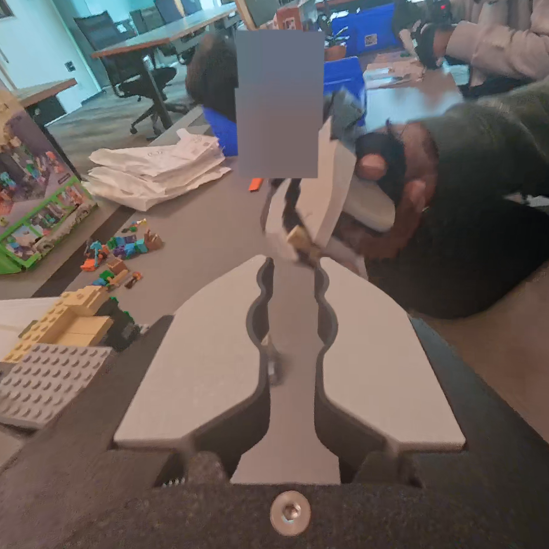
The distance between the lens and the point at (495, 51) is 28.1 in.
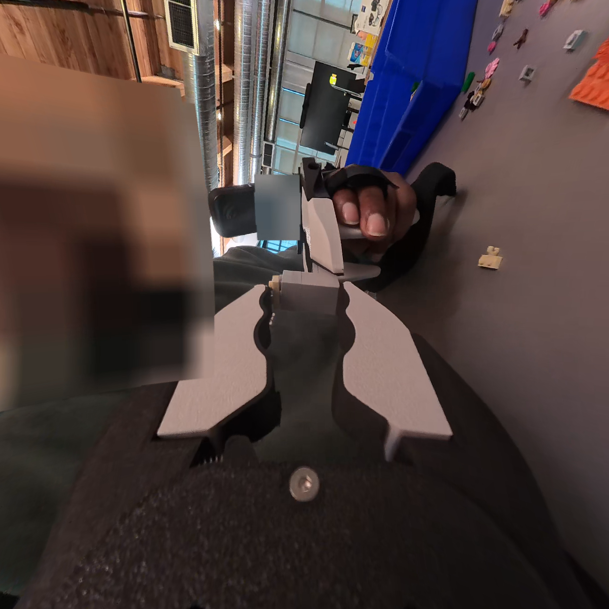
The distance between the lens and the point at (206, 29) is 110.7 in.
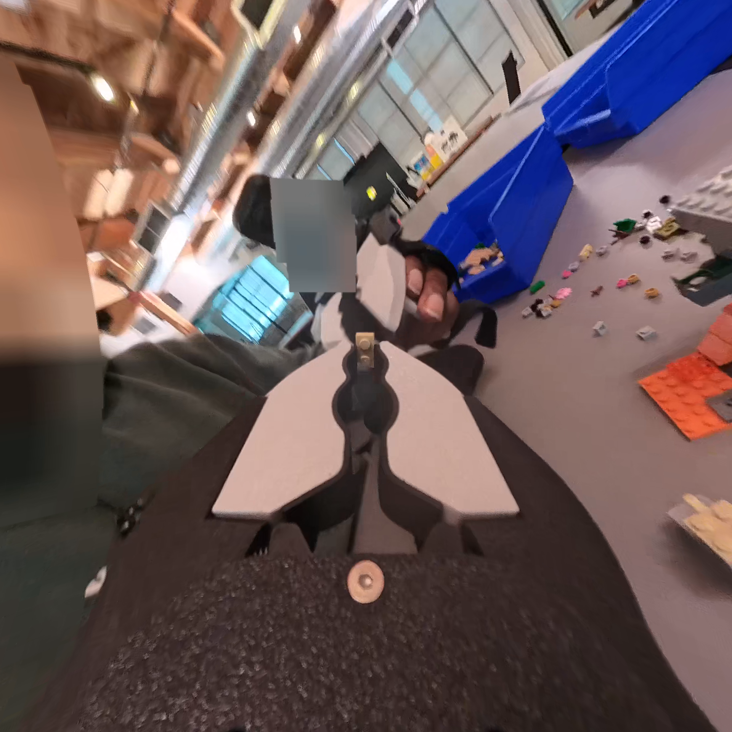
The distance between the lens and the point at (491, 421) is 3.4 in.
